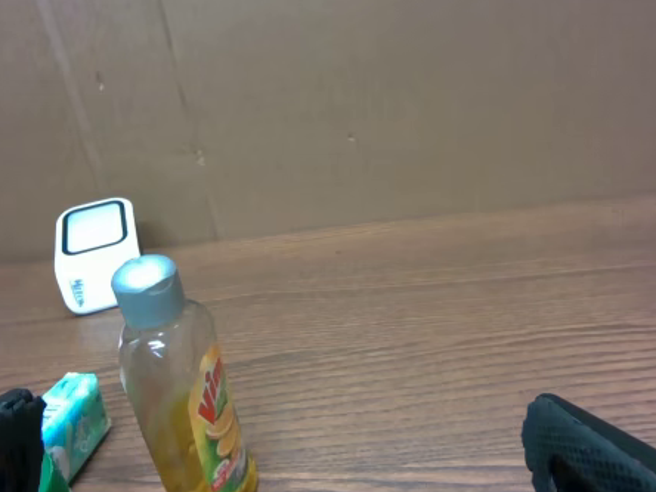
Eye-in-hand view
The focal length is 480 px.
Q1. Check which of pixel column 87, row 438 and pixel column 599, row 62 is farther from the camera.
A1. pixel column 599, row 62

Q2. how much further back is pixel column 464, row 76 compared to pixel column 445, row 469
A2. 26.5 cm

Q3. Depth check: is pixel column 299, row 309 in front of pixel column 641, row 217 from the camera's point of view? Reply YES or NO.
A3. YES

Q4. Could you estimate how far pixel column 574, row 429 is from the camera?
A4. 8.2 cm

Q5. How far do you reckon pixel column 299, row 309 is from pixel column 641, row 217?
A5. 40.4 cm

